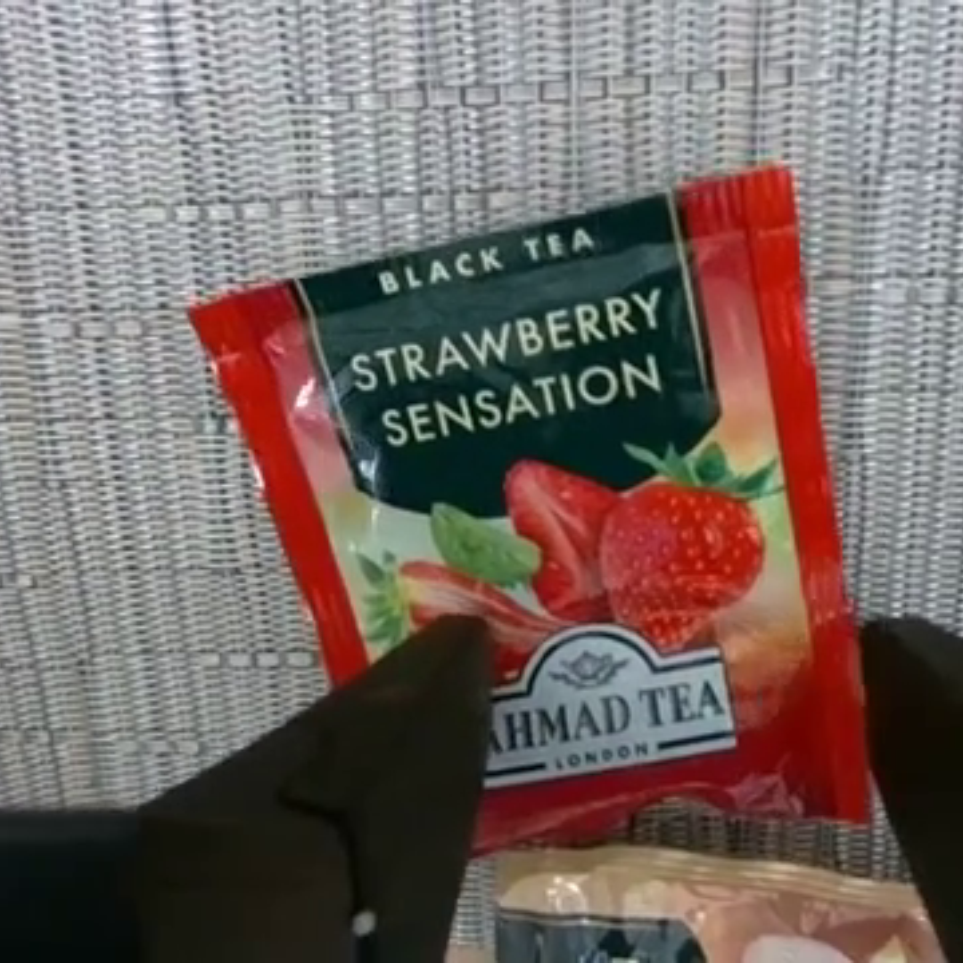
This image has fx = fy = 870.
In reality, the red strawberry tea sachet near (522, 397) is 6.2cm wide.
